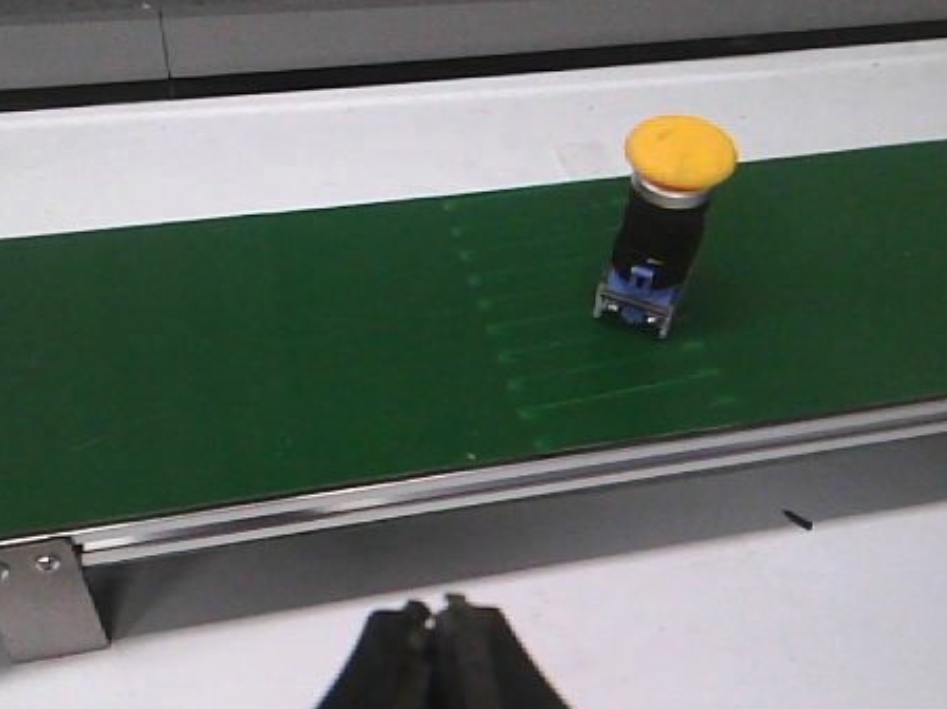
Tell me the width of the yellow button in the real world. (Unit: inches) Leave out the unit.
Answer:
1.4
